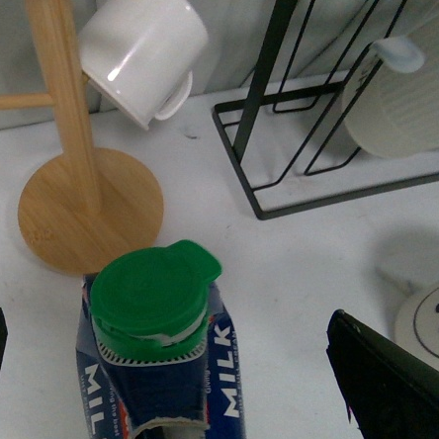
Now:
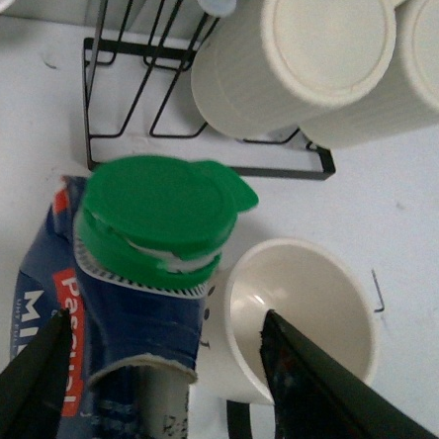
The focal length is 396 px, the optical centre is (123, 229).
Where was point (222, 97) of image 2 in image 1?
[393, 130]
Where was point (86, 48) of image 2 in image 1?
[219, 113]
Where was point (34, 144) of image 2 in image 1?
[204, 209]
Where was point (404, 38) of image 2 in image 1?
out of view
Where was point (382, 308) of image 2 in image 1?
out of view
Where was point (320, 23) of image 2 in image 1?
out of view
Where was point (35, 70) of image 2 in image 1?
[181, 145]
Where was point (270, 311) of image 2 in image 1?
on the gripper
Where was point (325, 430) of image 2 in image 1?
on the gripper
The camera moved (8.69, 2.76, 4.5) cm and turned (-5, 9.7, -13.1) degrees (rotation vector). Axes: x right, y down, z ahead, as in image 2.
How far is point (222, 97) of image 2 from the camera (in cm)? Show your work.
In image 1: (393, 130)
Lens distortion: small
With the camera's turn undone = (393, 130) rotated by (5, -9.7, 13.1) degrees = (326, 156)
Parallax in x = 326 - 222 = 104 px
Pixels from centre = 326 - 123 = 203 px
Depth = (focal length * move right - pixels from centre * move ahead) / parallax = (396 * 8.69 - 203 * 4.5) / 104 = (3441.24 - 913.5) / 104 = 2527.74 / 104 = 24.3 cm
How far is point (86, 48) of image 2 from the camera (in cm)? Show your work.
In image 1: (219, 113)
Lens distortion: small
With the camera's turn undone = (219, 113) rotated by (5, -9.7, 13.1) degrees = (180, 96)
Parallax in x = 180 - 86 = 94 px
Pixels from centre = 180 - 123 = 57 px
Depth = (focal length * move right - pixels from centre * move ahead) / parallax = (396 * 8.69 - 57 * 4.5) / 94 = (3441.24 - 256.5) / 94 = 3184.74 / 94 = 33.9 cm
